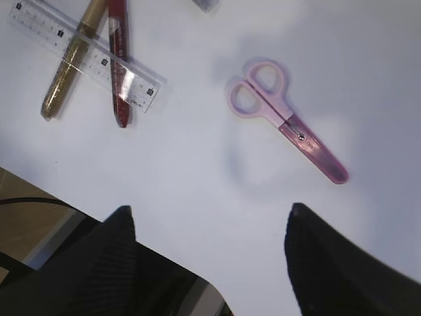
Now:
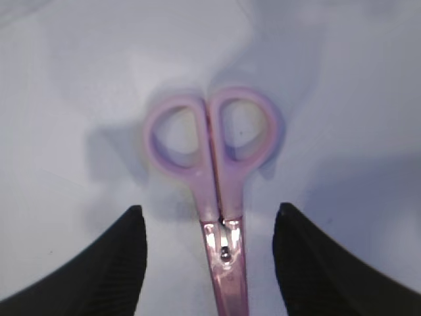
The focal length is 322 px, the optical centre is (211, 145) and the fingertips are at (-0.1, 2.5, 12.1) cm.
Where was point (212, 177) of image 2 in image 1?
[269, 103]
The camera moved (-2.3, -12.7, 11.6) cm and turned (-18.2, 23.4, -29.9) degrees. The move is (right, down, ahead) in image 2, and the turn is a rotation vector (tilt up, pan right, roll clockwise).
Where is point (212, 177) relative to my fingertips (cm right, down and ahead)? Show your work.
Same point in image 1: (269, 103)
Lens distortion: small
Corrected for the turn = (269, 103) rotated by (18.2, -23.4, 29.9) degrees = (183, -2)
Shift in y = -2 - 177 = -179 px
Pixels from centre = -2 - 145 = -147 px
Depth = (focal length * move down - pixels from centre * move ahead) / shift = (322 * (-12.7) - (-147) * 11.6) / (-179) = (-4089.4 - (-1705.2)) / (-179) = -2384.2 / (-179) = 13.3 cm
Right of the camera = (x - centre x) * depth / focal length = (212 - 211) * 13.3 / 322 = 0.0 cm
Down from the camera = (y - centre y) * depth / focal length = (177 - 145) * 13.3 / 322 = 1.3 cm
From the fingertips = (right, down, depth) - fingertips = (0.0, 1.3, 13.3) - (-0.1, 2.5, 12.1) = (0.1, -1.2, 1.2) cm
Between the fingers? no
